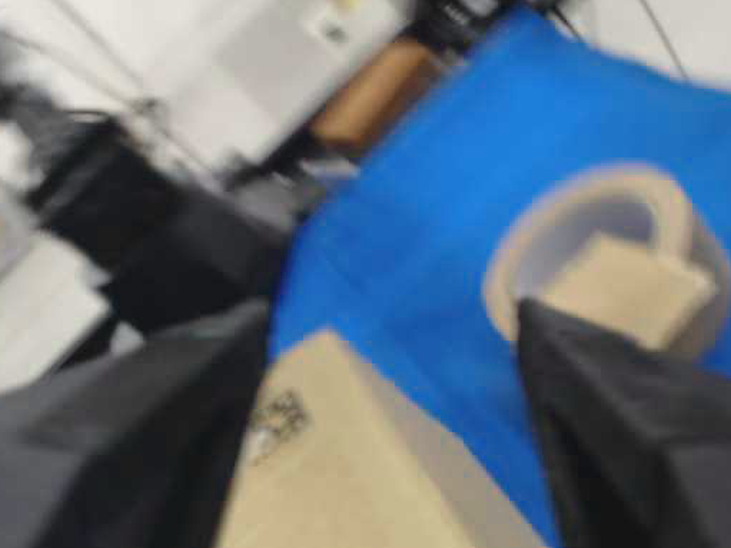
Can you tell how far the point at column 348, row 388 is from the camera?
Looks like 35 cm.

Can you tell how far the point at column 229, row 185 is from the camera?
Looks like 75 cm.

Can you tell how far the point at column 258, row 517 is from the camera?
Looks like 34 cm.

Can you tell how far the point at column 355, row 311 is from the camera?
Looks like 58 cm.

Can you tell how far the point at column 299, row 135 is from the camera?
Looks like 80 cm.

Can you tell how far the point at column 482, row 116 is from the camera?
Looks like 62 cm.

